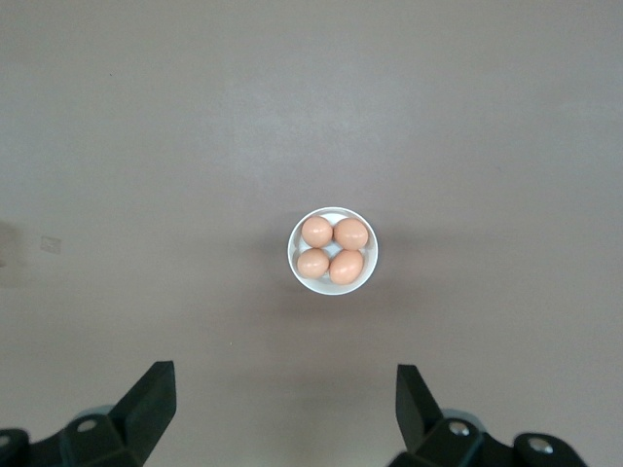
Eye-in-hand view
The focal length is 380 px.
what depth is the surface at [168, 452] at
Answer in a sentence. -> The scene depth at the surface at [168, 452] is 607 mm.
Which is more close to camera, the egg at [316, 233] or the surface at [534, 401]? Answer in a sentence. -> Of the egg at [316, 233] and the surface at [534, 401], the lower depth value goes to the egg at [316, 233].
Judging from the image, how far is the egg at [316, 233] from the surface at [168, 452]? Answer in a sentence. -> A string stretched from the egg at [316, 233] to the surface at [168, 452] would measure 446 mm.
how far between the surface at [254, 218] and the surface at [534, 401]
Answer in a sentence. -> Between the surface at [254, 218] and the surface at [534, 401], the distance is 517 mm.
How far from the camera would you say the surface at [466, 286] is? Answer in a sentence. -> The depth of the surface at [466, 286] is 555 mm.
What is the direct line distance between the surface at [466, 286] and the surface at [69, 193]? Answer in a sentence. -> In the real scene, the surface at [466, 286] and the surface at [69, 193] are separated by 595 mm, point to point.
